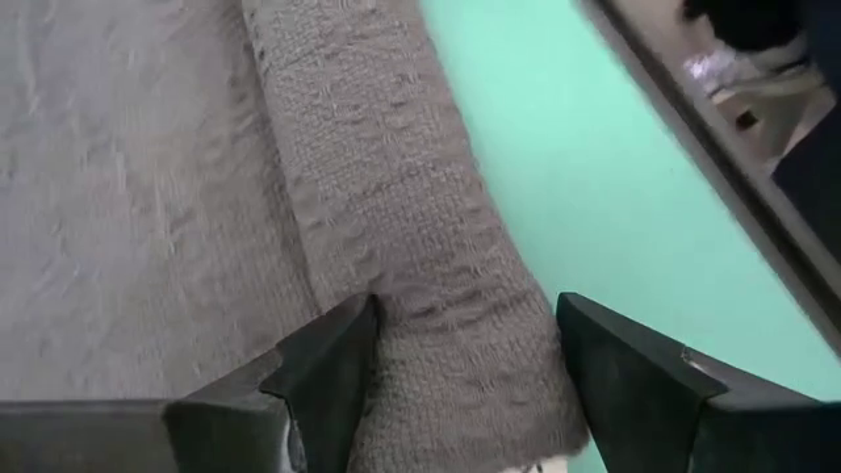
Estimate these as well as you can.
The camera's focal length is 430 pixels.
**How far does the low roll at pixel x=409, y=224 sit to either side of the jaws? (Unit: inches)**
Left: 0.5 inches

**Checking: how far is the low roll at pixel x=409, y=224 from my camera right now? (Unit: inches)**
~4.1 inches

